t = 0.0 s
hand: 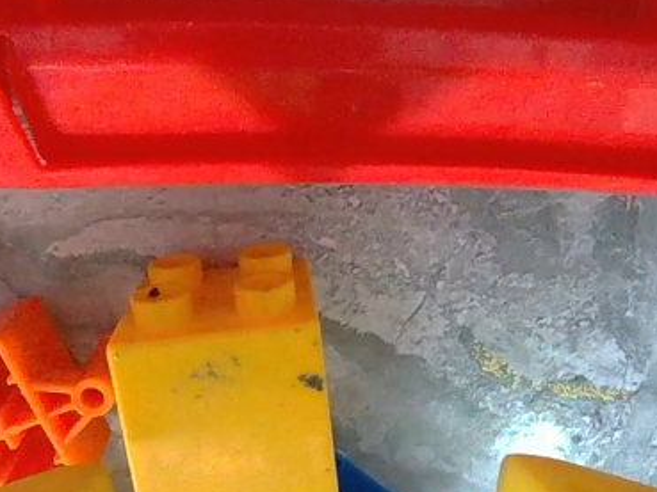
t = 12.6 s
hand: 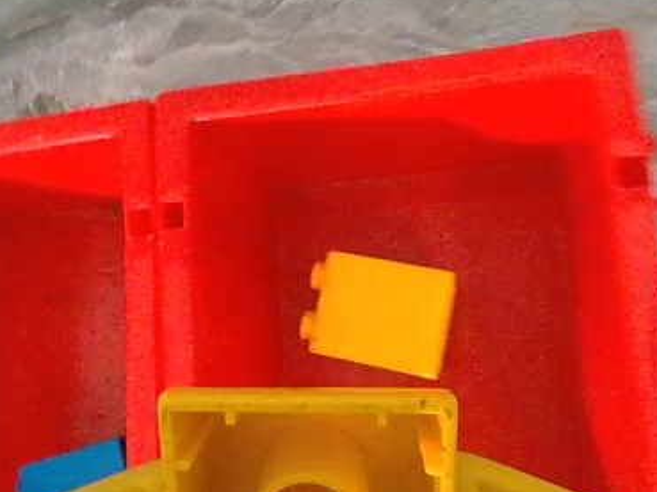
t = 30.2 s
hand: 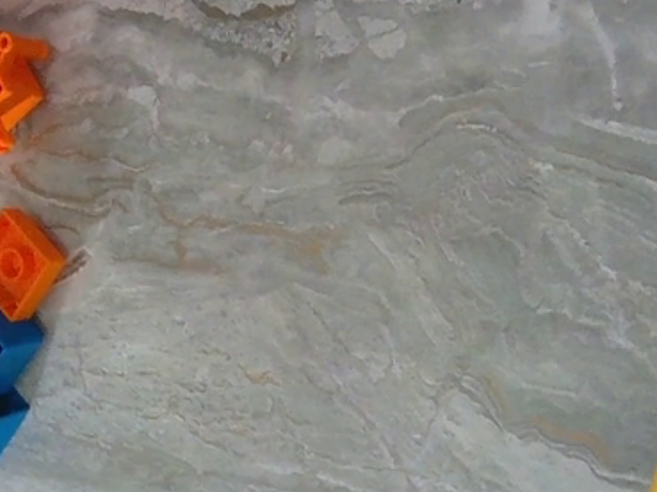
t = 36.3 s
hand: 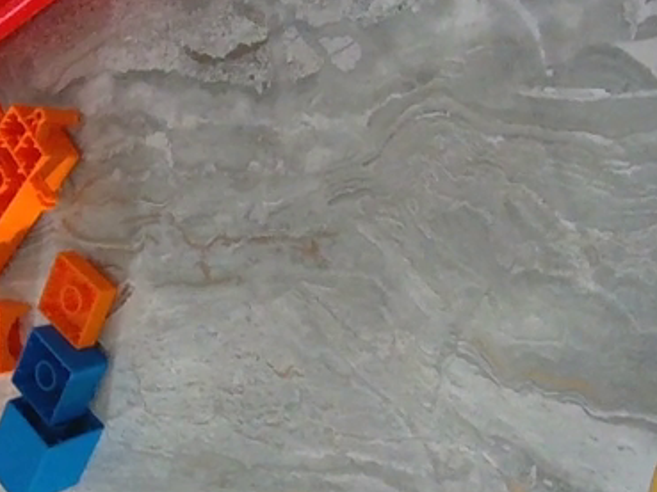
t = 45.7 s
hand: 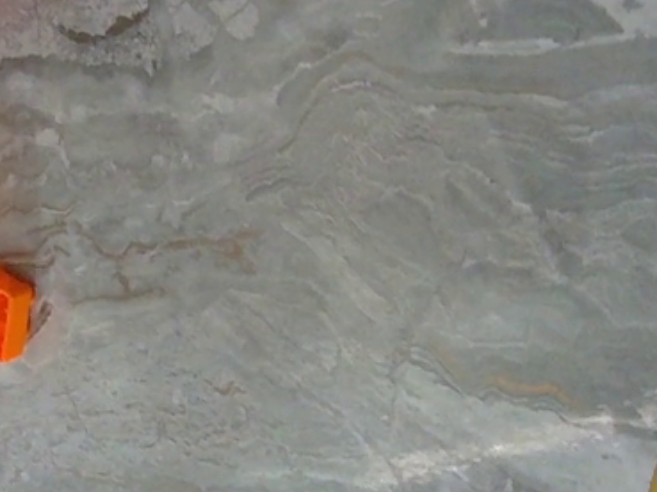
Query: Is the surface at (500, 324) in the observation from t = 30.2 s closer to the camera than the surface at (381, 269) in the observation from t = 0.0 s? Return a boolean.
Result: false
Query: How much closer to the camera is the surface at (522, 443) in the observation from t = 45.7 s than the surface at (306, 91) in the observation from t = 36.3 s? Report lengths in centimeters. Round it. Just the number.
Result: 6
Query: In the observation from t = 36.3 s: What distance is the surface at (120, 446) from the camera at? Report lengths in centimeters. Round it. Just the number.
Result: 31
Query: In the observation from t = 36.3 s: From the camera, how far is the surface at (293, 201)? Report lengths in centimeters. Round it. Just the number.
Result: 26
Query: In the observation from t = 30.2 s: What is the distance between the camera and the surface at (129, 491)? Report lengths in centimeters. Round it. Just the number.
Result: 26
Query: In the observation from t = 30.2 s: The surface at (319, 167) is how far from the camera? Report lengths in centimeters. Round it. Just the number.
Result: 23
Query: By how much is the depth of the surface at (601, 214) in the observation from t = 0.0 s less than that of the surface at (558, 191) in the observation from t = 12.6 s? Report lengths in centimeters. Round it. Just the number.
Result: 9
